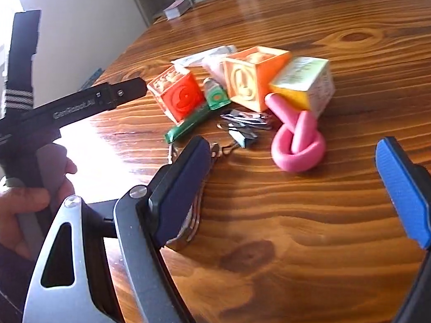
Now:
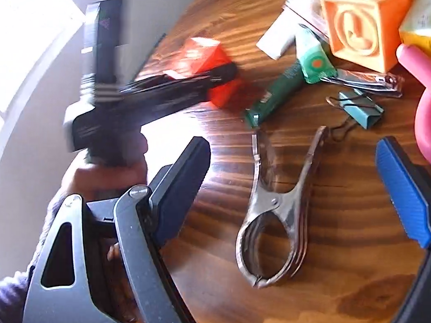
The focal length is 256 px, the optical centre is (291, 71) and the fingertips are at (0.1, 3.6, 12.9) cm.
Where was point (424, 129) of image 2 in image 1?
[277, 147]
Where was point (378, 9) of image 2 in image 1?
[255, 69]
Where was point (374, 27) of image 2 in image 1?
[253, 81]
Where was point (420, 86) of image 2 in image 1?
[280, 121]
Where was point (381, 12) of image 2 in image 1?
[257, 71]
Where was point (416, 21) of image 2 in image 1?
[281, 78]
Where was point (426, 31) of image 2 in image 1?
[286, 85]
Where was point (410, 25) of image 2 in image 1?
[277, 80]
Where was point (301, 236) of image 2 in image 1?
[194, 215]
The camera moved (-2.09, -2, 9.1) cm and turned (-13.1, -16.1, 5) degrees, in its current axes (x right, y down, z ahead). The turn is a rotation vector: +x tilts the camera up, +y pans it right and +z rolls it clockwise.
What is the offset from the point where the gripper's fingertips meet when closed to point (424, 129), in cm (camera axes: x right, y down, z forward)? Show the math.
Same point in image 1: (277, 147)
Lens distortion: too large to triangulate
Depth by eye ≈ 12.5 cm
Right of the camera ≈ 7.3 cm
Down from the camera ≈ 3.2 cm
From the fingertips = (right, down, depth) − fingertips = (7.3, 3.2, 12.5) − (0.1, 3.6, 12.9) = (7.2, -0.4, -0.4) cm
Between the fingers? no
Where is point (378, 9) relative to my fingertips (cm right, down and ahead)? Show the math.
Same point in image 1: (255, 69)
Lens distortion: too large to triangulate
Depth by eye ≈ 14.8 cm
Right of the camera ≈ 5.4 cm
Down from the camera ≈ -3.8 cm
From the fingertips = (right, down, depth) − fingertips = (5.4, -3.8, 14.8) − (0.1, 3.6, 12.9) = (5.3, -7.4, 1.9) cm
Between the fingers? no
